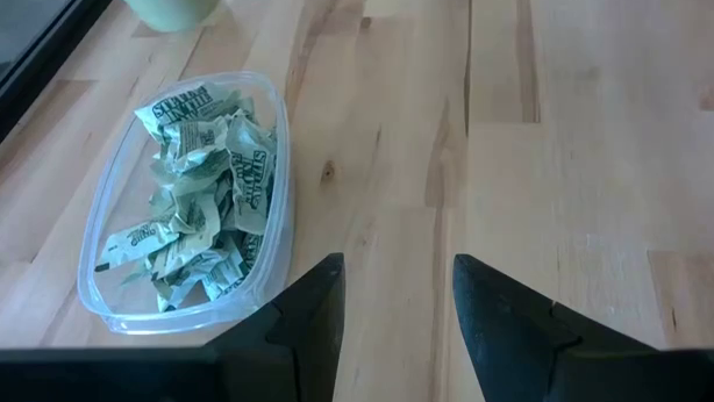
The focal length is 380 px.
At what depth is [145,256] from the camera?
0.176 metres

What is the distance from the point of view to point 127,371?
0.116 feet

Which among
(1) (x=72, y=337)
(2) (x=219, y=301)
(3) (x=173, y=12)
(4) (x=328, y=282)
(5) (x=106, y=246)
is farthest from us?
(3) (x=173, y=12)

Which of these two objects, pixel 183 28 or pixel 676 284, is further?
pixel 183 28

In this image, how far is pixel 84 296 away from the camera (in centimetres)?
16.2

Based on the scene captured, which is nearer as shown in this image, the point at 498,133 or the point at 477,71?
the point at 498,133

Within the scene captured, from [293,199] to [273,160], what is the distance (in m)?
0.039

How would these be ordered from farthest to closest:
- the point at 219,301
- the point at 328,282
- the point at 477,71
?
the point at 477,71 > the point at 219,301 > the point at 328,282

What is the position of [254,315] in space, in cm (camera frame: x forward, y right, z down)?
(7.0, -1.9, 2.1)

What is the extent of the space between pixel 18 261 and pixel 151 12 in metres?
0.223

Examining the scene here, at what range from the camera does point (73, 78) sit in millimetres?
331

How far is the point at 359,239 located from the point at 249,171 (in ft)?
0.226

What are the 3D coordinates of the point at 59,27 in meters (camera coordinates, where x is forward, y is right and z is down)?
(0.348, -0.270, -0.158)

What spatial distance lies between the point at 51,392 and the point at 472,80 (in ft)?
0.862

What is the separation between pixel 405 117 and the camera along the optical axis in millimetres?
248

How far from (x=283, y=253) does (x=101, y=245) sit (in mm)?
87

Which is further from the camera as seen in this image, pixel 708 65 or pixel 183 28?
pixel 183 28

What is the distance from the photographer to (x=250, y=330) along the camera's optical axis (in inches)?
2.50

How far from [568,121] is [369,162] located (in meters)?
0.123

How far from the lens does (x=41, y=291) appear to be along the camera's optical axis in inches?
8.96

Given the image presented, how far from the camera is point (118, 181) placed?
262 mm

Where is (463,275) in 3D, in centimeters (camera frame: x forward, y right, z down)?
(9.6, 2.7, 1.9)

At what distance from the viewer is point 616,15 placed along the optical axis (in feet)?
0.862
